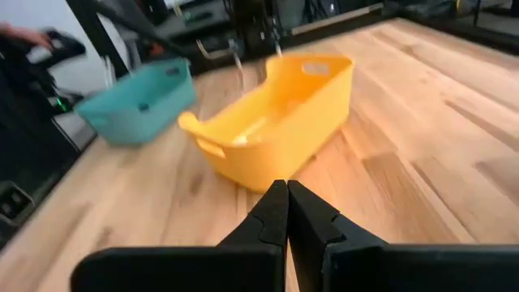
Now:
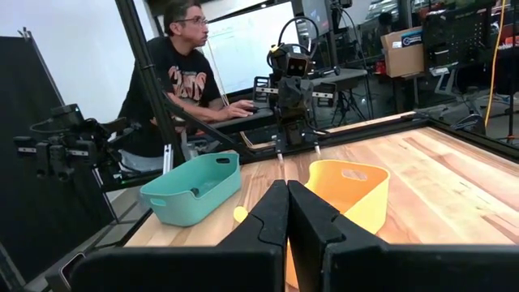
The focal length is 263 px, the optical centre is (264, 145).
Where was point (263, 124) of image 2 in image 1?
[219, 30]
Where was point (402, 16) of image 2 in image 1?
out of view
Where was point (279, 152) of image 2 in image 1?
[237, 60]
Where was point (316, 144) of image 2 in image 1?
[277, 45]
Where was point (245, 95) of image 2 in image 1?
[200, 2]
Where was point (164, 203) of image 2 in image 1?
[107, 121]
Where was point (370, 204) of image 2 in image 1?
[331, 97]
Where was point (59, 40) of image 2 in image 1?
out of view
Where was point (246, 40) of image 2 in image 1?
out of view
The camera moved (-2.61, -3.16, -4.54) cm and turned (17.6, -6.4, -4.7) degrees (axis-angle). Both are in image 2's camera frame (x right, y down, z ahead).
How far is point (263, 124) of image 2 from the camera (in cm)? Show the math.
Same point in image 1: (219, 30)
Lens distortion: small
With the camera's turn undone = (219, 30) rotated by (-17.6, 6.4, 4.7) degrees = (257, 116)
Disparity in y = 116 - 124 = -8 px, too small to triangulate
Depth: about 118.8 cm
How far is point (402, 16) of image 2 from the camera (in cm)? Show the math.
Same point in image 1: out of view, so can't triangulate
Depth: about 290.3 cm
